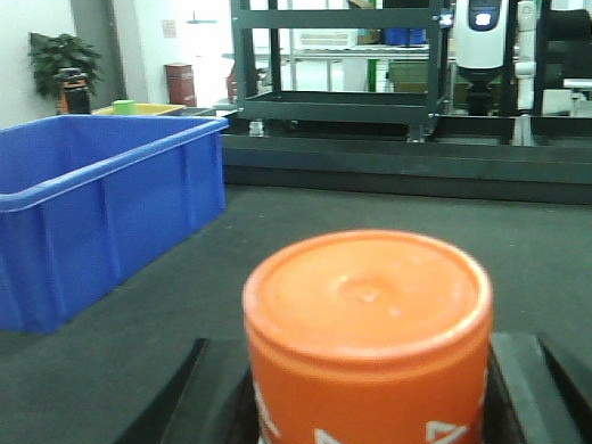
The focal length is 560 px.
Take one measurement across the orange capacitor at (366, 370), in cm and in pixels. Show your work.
True size ≈ 4.0 cm
Edges: (252, 370), (486, 370)
Size in pixels = 486 - 252 = 234 px
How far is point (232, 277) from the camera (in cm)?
78.6
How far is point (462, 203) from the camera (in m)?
1.057
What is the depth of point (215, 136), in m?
0.932
